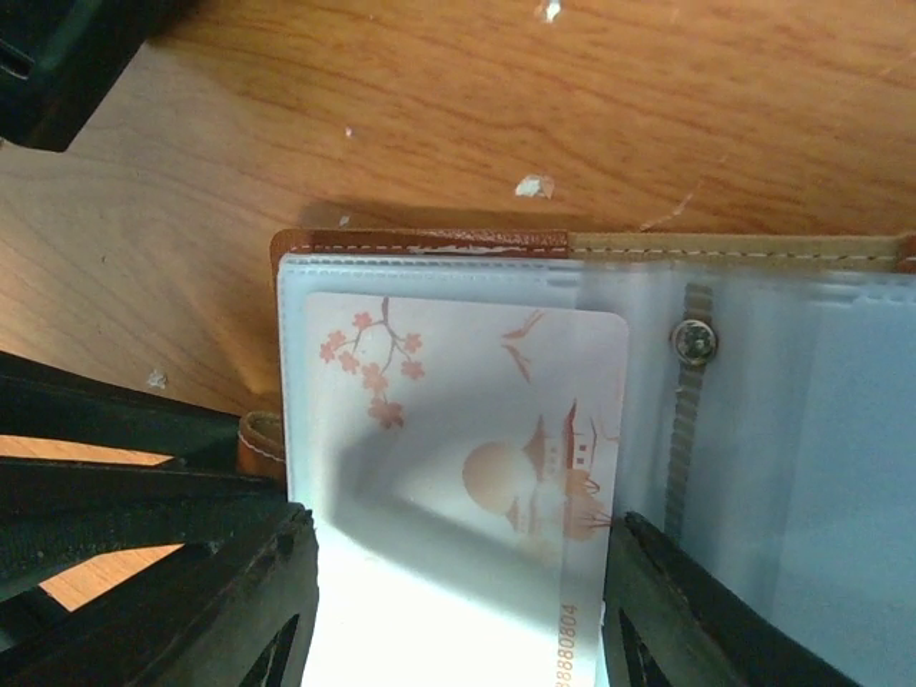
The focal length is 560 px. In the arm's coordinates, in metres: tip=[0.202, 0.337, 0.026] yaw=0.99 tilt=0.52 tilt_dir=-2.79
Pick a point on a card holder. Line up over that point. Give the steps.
Card holder: pixel (767, 454)
Spot straight below the gripper: (466, 531)
Gap right in the picture ≈ 0.045 m
Gap up in the picture ≈ 0.017 m
Picture right, in the arm's axes = (cos(yaw), sin(yaw)) = (cos(0.99), sin(0.99)) = (0.549, 0.836)
Picture up, in the arm's axes = (-sin(yaw), cos(yaw)) = (-0.836, 0.549)
Move = gap right × picture right + gap up × picture up = 0.045 × (0.549, 0.836) + 0.017 × (-0.836, 0.549) = (0.010, 0.047) m
New position = tip + move = (0.202, 0.337) + (0.010, 0.047) = (0.212, 0.384) m
Distance to move = √(0.010² + 0.047²) = 0.048 m
Already lined up (within 0.02 m)? 0.048 ≥ 0.02, so no
